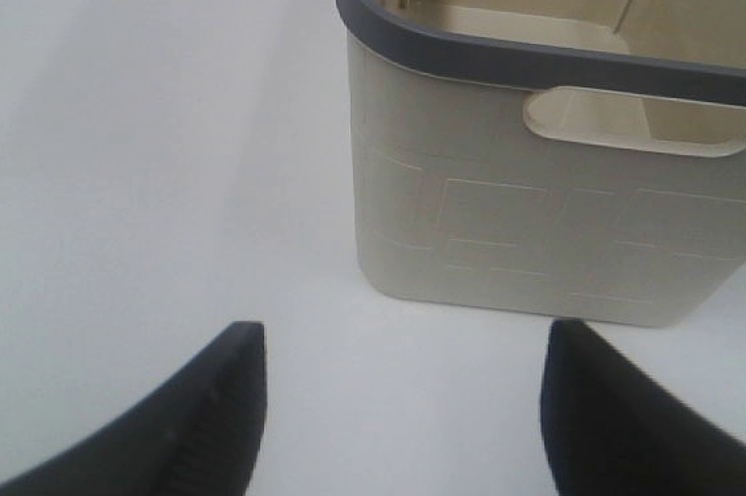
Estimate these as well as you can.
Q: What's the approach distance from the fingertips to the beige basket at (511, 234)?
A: 20.5 cm
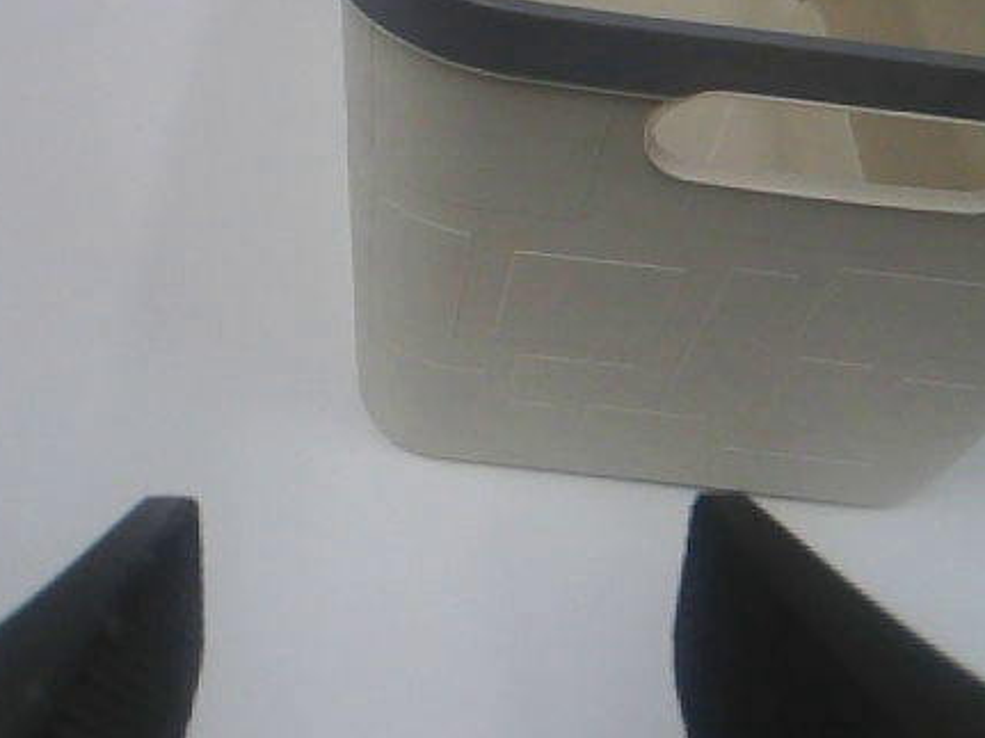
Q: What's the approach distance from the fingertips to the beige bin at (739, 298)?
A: 18.8 cm
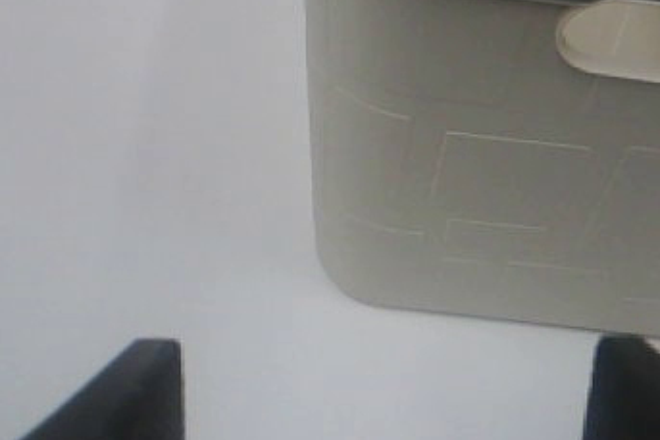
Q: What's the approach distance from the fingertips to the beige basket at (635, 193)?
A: 19.5 cm
